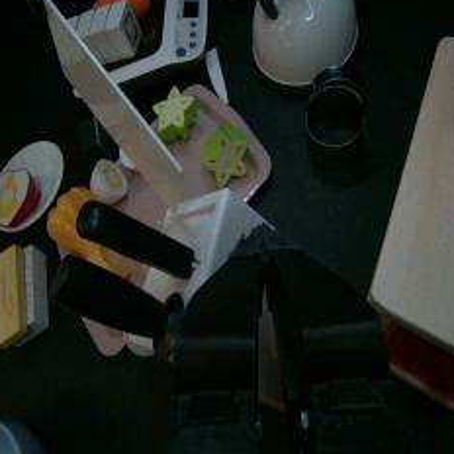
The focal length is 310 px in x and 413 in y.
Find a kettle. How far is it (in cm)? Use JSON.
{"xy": [304, 16], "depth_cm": 30.2}
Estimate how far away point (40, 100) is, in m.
0.446
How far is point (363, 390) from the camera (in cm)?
7.2
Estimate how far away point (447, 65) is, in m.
0.190
